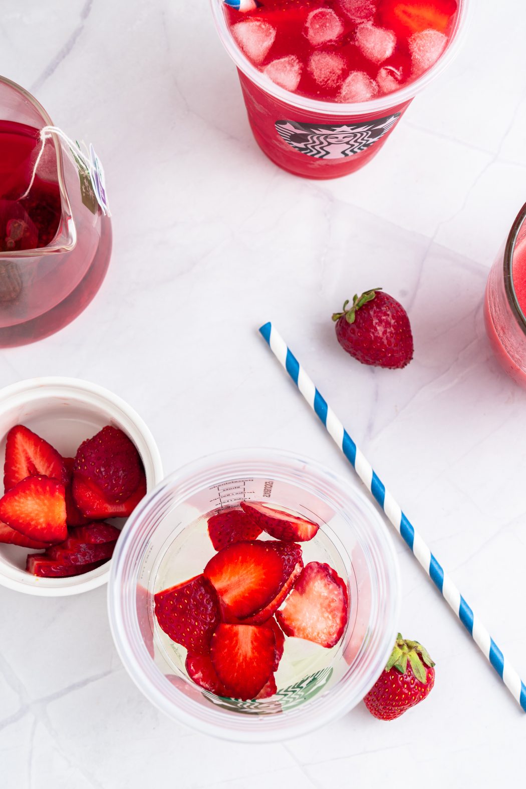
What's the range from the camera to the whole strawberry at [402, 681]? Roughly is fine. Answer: About 40 cm.
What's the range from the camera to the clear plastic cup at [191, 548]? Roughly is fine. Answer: About 39 cm.
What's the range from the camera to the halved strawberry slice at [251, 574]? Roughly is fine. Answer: About 37 cm.
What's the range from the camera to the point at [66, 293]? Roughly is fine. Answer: About 40 cm.
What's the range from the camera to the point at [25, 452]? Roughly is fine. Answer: About 39 cm.
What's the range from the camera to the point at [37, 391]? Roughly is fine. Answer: About 39 cm.
